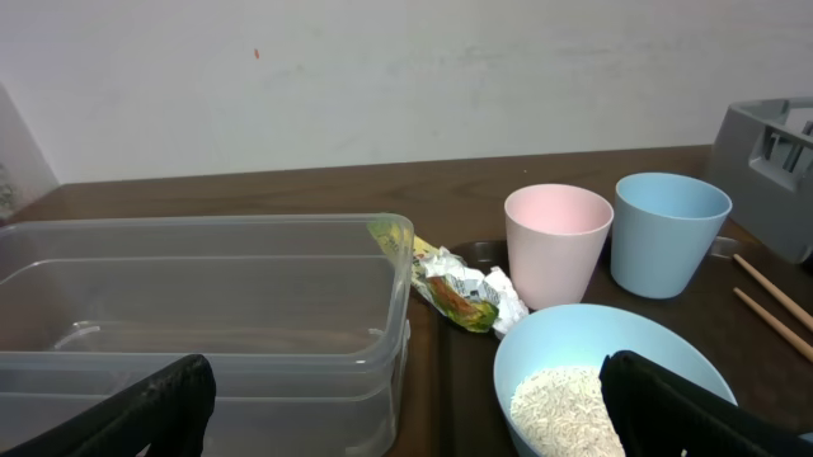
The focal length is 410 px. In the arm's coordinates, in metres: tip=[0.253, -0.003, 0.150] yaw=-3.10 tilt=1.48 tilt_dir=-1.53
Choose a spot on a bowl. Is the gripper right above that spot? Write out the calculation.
Bowl: pixel (572, 334)
Where the gripper would land: below the picture
Error right in the picture ≈ 0.101 m
Error up in the picture ≈ 0.128 m
Picture right, in the arm's axes = (cos(yaw), sin(yaw)) = (cos(-3.10), sin(-3.10)) = (-0.999, -0.042)
Picture up, in the arm's axes = (-sin(yaw), cos(yaw)) = (0.042, -0.999)
Move = error right * picture right + error up * picture up = 0.101 * (-0.999, -0.042) + 0.128 * (0.042, -0.999) = (-0.096, -0.132) m
New position = tip + move = (0.253, -0.003) + (-0.096, -0.132) = (0.157, -0.135) m
Length of the move = sqrt((-0.096)^2 + (-0.132)^2) = 0.163 m
Lined up (within 0.02 m)? 0.163 >= 0.02, so no
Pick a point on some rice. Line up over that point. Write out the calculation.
Rice: pixel (560, 417)
Where the gripper would land: below the picture
Error right in the picture ≈ 0.084 m
Error up in the picture ≈ 0.083 m
Picture right, in the arm's axes = (cos(yaw), sin(yaw)) = (cos(-3.10), sin(-3.10)) = (-0.999, -0.042)
Picture up, in the arm's axes = (-sin(yaw), cos(yaw)) = (0.042, -0.999)
Move = error right * picture right + error up * picture up = 0.084 * (-0.999, -0.042) + 0.083 * (0.042, -0.999) = (-0.080, -0.086) m
New position = tip + move = (0.253, -0.003) + (-0.080, -0.086) = (0.173, -0.089) m
Length of the move = sqrt((-0.080)^2 + (-0.086)^2) = 0.117 m
Lined up to begin with (within 0.02 m)? 0.117 >= 0.02, so no
